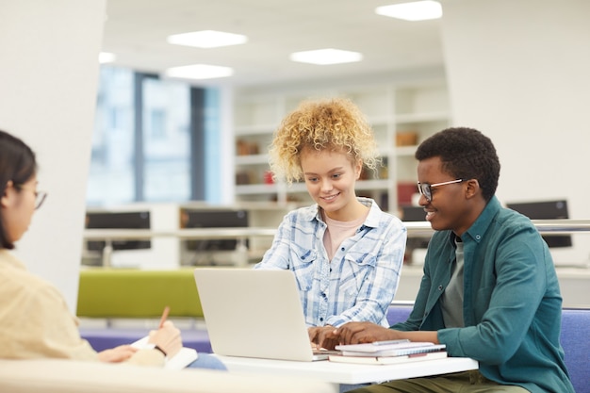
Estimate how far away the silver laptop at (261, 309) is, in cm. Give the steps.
Edges: (194, 270), (313, 358)
True size ≈ 37.5 cm
Apparent size = √((313 - 194)² + (358 - 270)²) = 148 px
Focal length ≈ 960 px
Depth = focal length × true size / apparent size = 960 × 37.5 / 148 = 243.2 cm
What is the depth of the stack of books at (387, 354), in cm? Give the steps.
Edges: (328, 357), (445, 348)
True size ≈ 28.5 cm
Apparent size = √((445 - 328)² + (357 - 348)²) = 117 px
Depth = focal length × true size / apparent size = 960 × 28.5 / 117 = 233.8 cm
